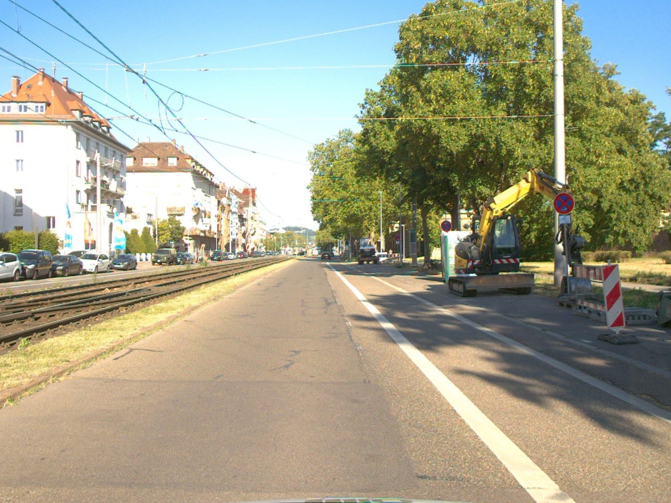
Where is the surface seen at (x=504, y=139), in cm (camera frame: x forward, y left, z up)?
(3029, -753, 476)

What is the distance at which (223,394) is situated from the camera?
727 centimetres

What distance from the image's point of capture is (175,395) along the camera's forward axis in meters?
7.19

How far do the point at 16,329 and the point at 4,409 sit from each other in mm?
8095

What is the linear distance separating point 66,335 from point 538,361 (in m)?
7.70

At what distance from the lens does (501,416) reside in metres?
6.60

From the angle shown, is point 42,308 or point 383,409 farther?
point 42,308

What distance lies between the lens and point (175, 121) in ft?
75.8

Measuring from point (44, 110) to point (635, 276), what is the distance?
236 feet

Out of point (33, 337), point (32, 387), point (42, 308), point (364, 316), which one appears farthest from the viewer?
point (42, 308)

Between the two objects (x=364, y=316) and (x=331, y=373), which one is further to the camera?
(x=364, y=316)

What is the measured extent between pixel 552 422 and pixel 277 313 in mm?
11039

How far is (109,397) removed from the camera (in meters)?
7.03

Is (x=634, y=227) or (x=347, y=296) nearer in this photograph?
(x=347, y=296)

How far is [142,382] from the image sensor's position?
807cm

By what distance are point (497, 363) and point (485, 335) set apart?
347cm

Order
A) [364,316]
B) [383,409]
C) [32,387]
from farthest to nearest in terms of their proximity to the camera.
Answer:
[364,316] → [32,387] → [383,409]

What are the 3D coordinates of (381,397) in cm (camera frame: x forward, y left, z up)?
(718, -49, -148)

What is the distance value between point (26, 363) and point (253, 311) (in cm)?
897

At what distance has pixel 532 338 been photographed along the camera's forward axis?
12724mm

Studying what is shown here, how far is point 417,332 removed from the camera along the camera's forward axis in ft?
44.3

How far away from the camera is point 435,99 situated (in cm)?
3098

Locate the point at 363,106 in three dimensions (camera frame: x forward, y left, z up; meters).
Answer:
(51.02, -2.10, 10.45)
